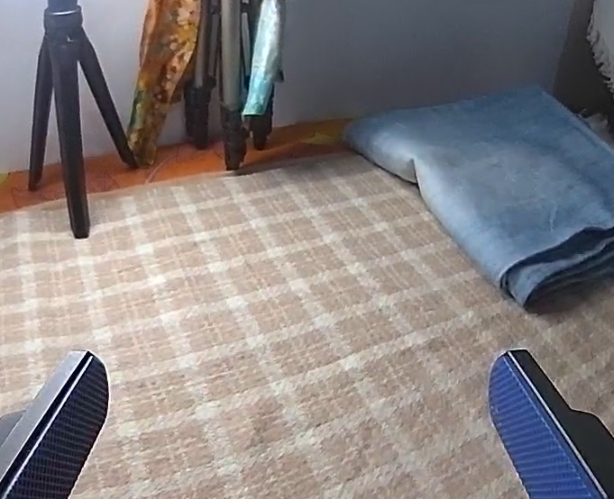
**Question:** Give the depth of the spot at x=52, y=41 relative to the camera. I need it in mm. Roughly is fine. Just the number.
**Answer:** 350

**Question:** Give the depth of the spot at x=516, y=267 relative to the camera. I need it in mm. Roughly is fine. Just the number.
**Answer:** 366

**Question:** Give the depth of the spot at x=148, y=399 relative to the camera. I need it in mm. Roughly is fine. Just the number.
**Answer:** 296

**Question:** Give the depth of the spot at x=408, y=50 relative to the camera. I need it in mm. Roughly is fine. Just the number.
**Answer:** 538

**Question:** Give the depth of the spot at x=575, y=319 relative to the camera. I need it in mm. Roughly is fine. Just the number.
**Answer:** 368

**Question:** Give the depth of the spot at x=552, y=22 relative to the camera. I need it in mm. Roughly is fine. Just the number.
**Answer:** 585

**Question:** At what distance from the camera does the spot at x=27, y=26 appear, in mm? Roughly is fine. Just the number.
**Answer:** 378

